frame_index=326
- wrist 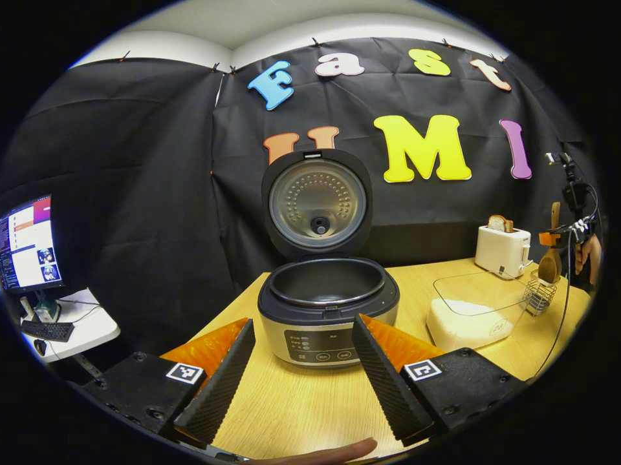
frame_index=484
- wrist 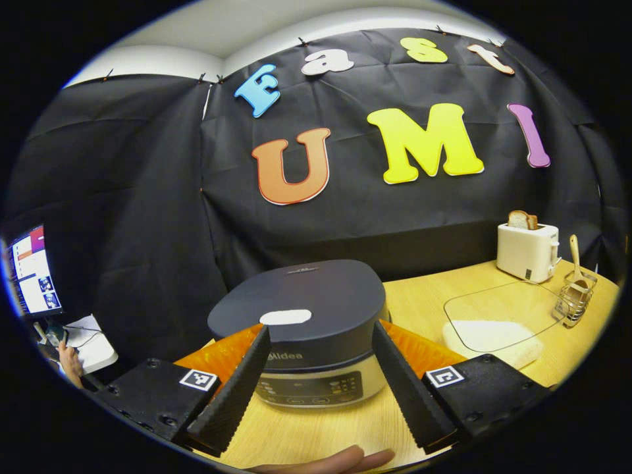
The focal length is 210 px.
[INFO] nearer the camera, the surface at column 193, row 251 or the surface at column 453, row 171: surface at column 453, row 171
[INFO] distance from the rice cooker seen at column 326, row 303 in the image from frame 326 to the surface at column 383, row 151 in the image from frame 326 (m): 0.626
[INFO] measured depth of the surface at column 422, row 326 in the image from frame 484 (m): 0.353
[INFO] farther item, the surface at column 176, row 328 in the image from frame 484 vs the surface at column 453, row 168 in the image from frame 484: surface at column 176, row 328 in the image from frame 484
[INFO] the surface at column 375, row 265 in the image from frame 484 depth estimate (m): 0.645
